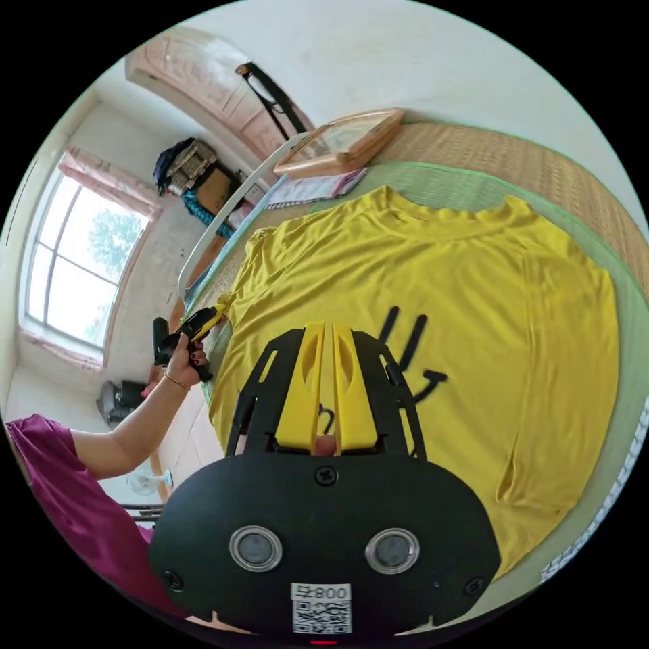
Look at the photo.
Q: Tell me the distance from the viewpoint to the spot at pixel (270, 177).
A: 1376 millimeters
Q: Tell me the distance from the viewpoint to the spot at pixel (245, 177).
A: 1399 millimeters
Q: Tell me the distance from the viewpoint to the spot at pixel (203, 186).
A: 1263 millimeters
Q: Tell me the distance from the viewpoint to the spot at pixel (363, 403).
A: 71 millimeters
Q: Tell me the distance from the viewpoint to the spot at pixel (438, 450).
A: 161 millimeters
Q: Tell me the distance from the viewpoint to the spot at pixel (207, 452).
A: 1268 millimeters
